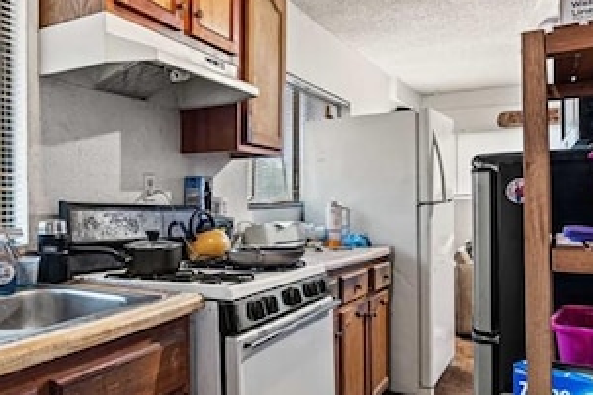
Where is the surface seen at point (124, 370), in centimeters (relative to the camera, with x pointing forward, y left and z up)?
(111, 39, -39)

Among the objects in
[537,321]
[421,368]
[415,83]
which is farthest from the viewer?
[415,83]

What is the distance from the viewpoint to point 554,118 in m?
2.14

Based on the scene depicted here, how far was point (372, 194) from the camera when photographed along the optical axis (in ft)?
11.0

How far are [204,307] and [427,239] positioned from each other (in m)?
2.10

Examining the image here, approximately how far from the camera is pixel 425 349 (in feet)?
10.6

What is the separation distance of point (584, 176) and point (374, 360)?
6.50 ft

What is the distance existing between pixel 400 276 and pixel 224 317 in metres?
2.07

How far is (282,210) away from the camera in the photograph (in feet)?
11.3

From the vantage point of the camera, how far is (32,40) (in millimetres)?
1633

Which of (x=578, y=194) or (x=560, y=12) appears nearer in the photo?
(x=560, y=12)

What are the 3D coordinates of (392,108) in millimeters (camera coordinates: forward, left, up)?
(6044, -1005, 997)

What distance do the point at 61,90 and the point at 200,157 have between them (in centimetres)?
90

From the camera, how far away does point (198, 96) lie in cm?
225

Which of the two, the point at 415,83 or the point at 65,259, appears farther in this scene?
the point at 415,83

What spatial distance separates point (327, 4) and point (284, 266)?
249 cm

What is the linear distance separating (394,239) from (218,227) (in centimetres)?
135

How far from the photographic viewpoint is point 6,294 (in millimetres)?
1333

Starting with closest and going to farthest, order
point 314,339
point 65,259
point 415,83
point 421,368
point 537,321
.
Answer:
point 537,321 < point 65,259 < point 314,339 < point 421,368 < point 415,83

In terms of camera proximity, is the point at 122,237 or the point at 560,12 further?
the point at 122,237

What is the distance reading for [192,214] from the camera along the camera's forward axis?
90.8 inches

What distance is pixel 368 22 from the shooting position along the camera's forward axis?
14.0 feet

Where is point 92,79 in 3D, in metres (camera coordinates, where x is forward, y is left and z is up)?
(1.80, 0.76, 0.44)
